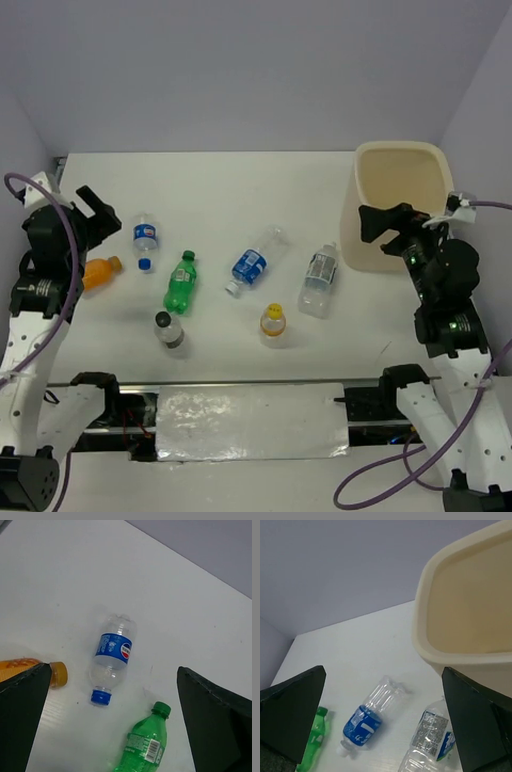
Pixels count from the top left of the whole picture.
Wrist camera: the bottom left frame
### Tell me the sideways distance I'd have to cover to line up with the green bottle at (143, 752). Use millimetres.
From here, 37mm to the right.

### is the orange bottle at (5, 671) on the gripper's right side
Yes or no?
No

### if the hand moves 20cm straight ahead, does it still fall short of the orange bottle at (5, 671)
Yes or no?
No

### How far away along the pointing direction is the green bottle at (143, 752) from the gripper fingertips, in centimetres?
1.4cm.

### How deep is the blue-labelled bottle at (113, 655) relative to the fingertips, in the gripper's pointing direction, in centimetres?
Roughly 14.4cm ahead of the tips.

